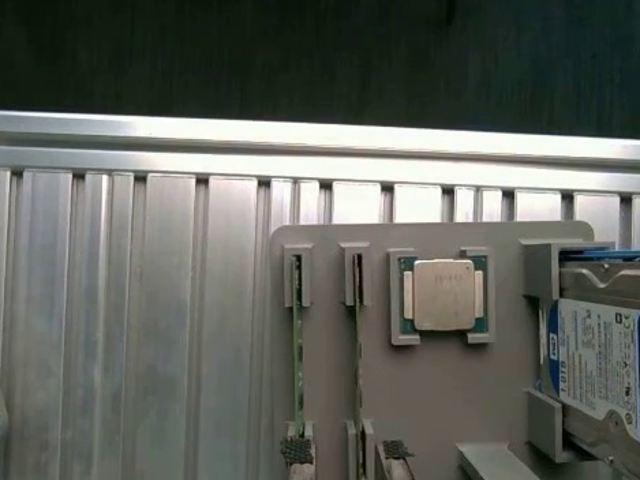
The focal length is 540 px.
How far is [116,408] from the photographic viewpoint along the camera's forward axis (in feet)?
1.11

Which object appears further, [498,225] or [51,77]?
[51,77]

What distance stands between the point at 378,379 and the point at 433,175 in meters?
0.14

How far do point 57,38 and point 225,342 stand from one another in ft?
3.69

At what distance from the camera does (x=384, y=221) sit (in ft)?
1.16

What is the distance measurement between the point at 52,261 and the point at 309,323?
0.553 feet

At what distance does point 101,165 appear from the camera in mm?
344

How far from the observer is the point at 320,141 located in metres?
0.35

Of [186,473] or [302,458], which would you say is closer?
[302,458]

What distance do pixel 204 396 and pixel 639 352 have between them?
0.802ft

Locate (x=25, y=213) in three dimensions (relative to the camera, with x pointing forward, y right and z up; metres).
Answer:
(0.342, -0.188, 0.017)

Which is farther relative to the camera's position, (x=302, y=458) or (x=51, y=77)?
(x=51, y=77)

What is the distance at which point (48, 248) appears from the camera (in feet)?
1.12

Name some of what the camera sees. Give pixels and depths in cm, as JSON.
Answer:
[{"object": "ram", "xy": [360, 353], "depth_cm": 33.5}]

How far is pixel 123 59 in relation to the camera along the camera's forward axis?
3.937 feet

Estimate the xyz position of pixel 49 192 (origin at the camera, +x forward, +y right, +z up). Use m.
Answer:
(0.343, -0.173, 0.030)

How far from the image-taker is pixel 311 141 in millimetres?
350

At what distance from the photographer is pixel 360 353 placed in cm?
33.5
